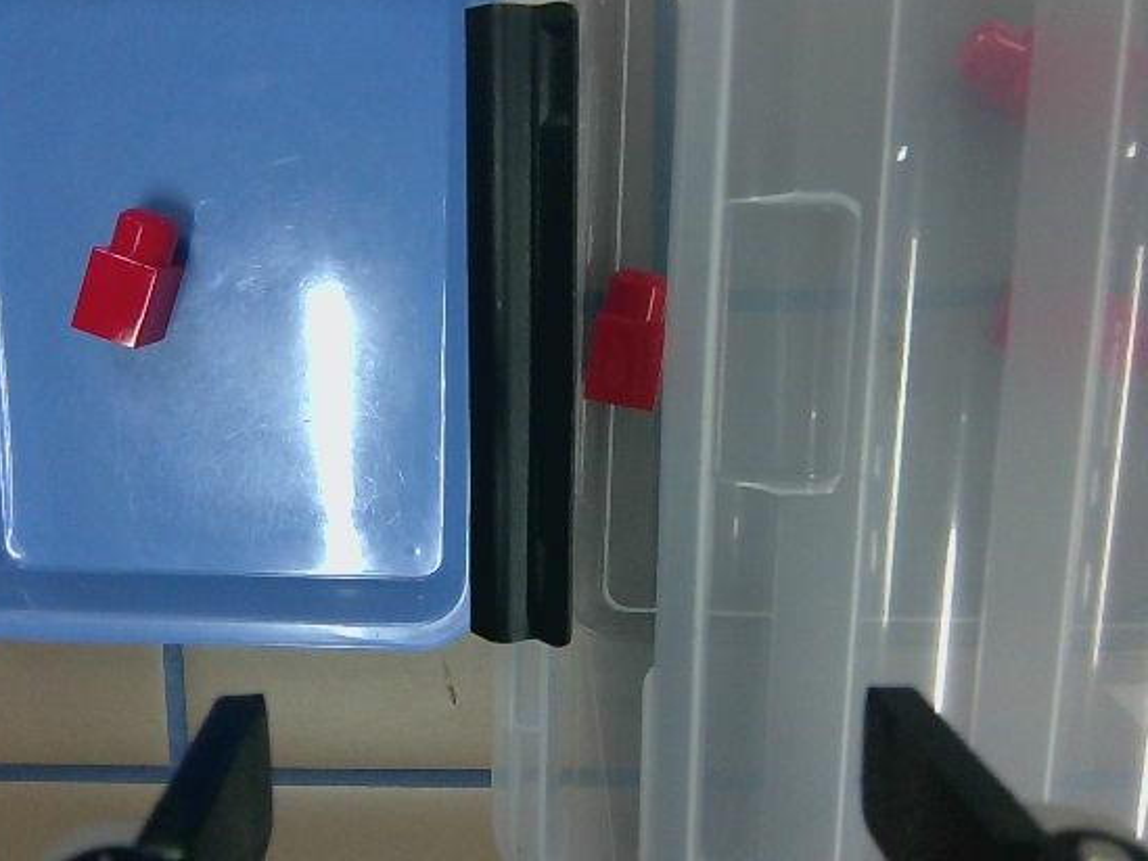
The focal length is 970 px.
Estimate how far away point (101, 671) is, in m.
0.478
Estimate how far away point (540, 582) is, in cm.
27.3
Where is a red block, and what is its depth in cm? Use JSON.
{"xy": [132, 281], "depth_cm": 41.6}
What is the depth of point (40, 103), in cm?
43.7
